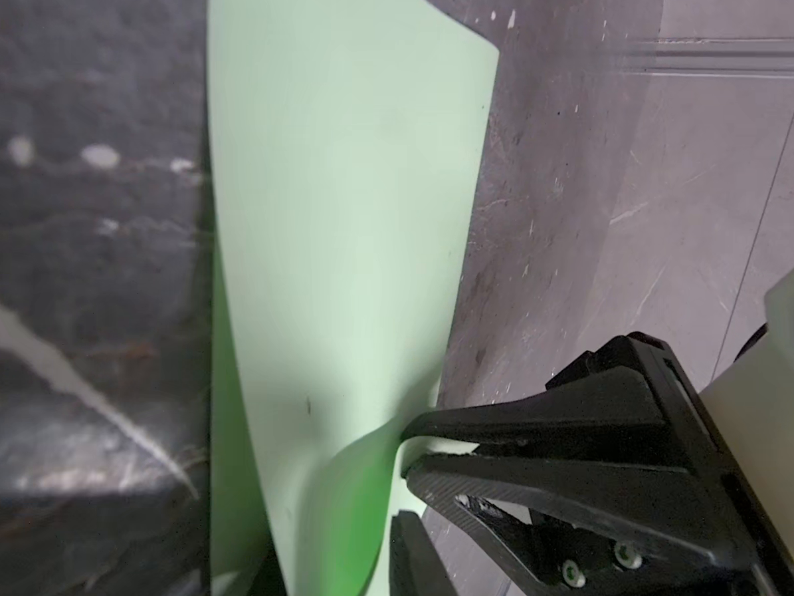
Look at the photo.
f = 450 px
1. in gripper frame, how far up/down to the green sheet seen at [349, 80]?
8.3 centimeters up
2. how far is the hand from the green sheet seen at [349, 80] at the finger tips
8.6 centimeters
